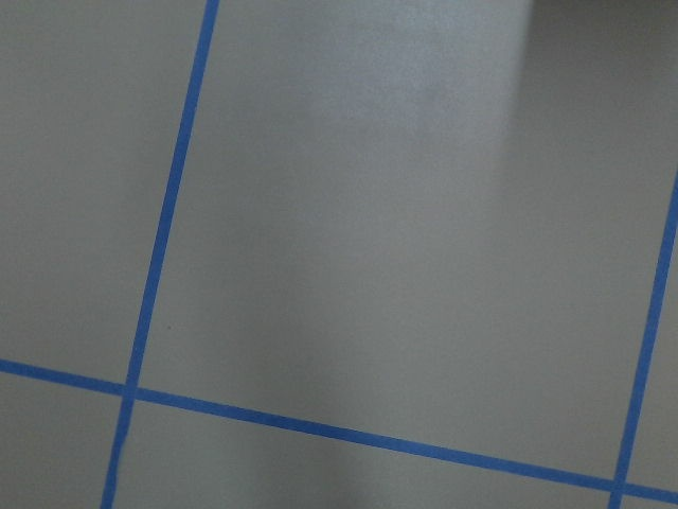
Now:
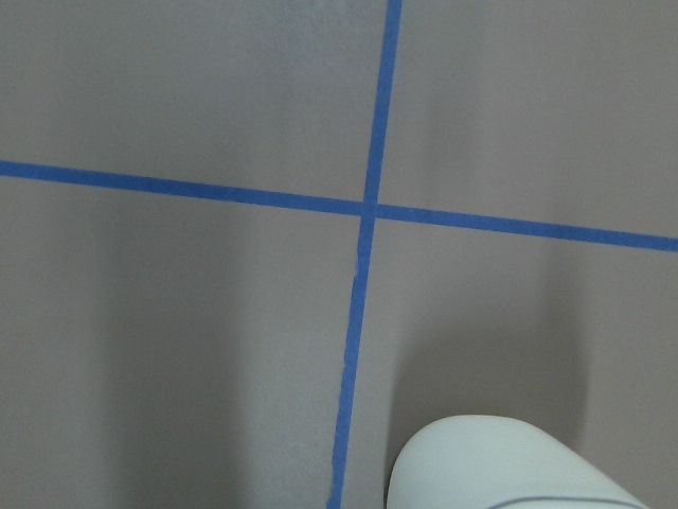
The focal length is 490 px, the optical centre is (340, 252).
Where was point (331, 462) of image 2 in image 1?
out of view
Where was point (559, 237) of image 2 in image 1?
out of view
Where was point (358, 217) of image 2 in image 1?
[606, 493]
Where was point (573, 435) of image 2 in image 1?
out of view
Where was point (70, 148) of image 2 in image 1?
[377, 418]
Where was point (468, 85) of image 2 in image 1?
out of view
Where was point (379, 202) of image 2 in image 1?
[628, 481]
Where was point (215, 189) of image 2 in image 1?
[491, 460]
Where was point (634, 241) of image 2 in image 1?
out of view
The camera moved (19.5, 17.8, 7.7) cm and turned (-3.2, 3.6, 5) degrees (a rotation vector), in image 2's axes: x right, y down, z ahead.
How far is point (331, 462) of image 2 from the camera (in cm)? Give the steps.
In image 1: out of view, so can't triangulate
Estimated depth: about 34.8 cm
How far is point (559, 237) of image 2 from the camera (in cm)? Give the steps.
In image 1: out of view, so can't triangulate
Estimated depth: about 35.0 cm
